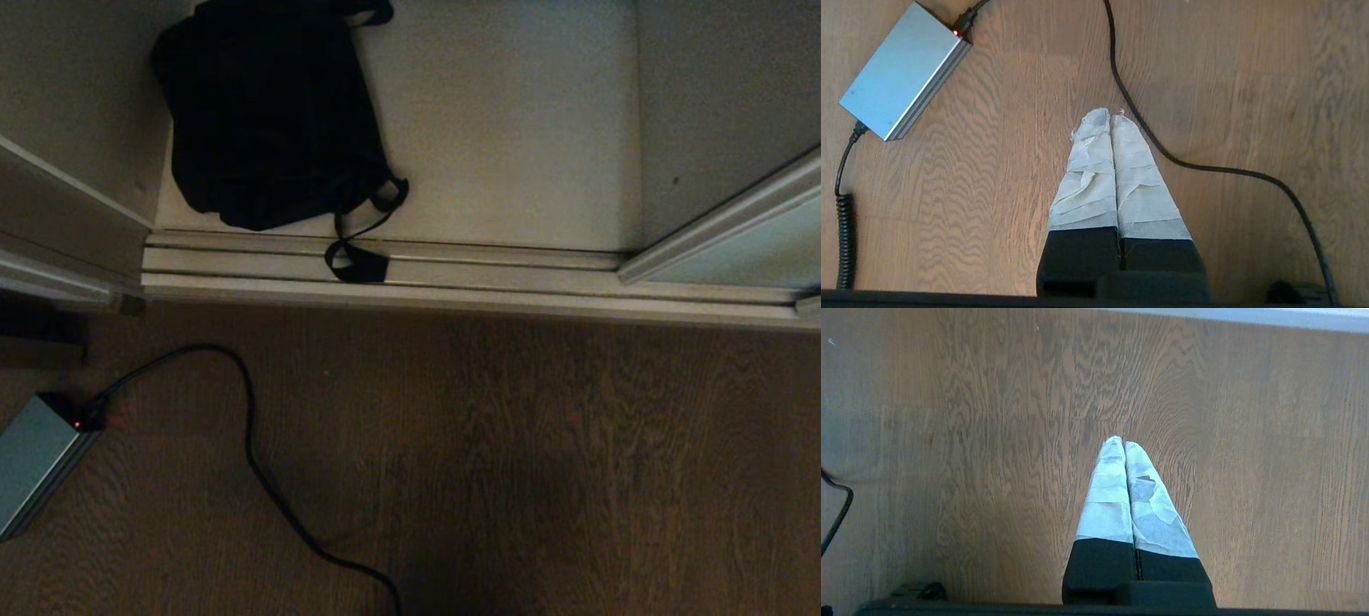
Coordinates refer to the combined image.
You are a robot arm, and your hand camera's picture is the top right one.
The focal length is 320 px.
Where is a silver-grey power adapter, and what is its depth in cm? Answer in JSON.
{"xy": [903, 71], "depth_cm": 52.7}
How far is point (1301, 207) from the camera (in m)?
0.567
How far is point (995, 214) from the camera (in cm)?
59.4
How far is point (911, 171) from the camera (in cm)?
59.5
